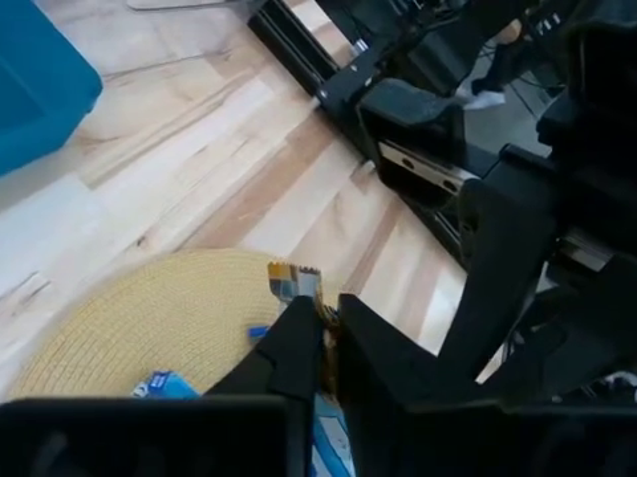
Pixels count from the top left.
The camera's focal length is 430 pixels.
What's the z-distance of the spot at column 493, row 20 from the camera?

447 mm

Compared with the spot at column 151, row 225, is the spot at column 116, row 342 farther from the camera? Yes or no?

no

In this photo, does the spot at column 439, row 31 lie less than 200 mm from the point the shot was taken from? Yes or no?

no

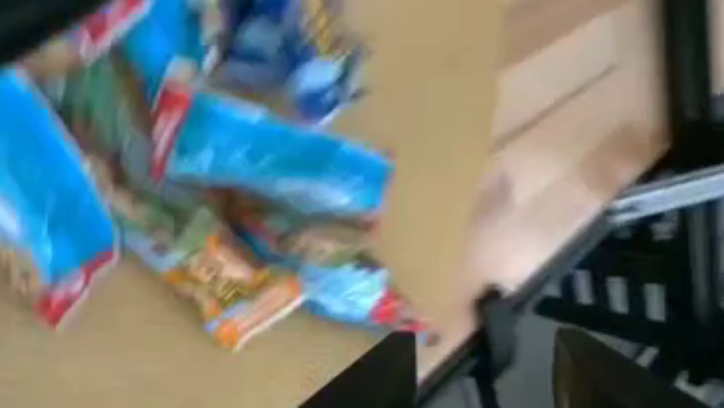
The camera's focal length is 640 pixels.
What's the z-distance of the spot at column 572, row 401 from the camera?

88 mm

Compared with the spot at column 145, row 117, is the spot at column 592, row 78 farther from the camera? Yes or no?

yes

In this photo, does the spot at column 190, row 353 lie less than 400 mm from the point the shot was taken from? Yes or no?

yes

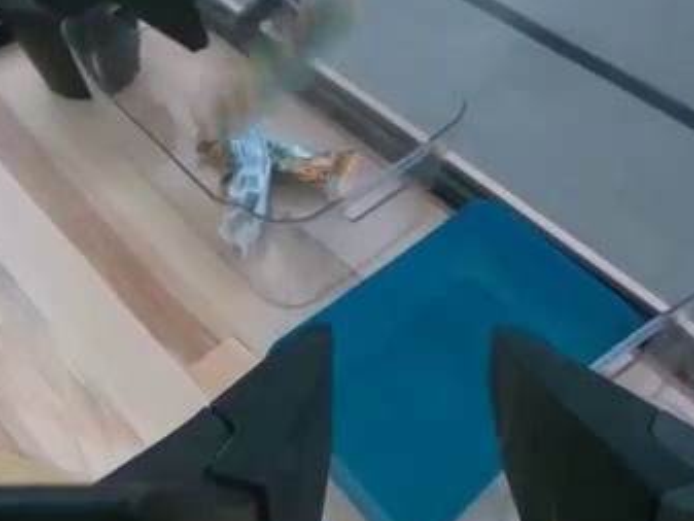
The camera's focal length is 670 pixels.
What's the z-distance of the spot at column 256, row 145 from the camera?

482 mm

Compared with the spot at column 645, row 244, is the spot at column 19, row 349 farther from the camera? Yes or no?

no

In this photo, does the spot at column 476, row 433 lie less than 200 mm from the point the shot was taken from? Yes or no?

no

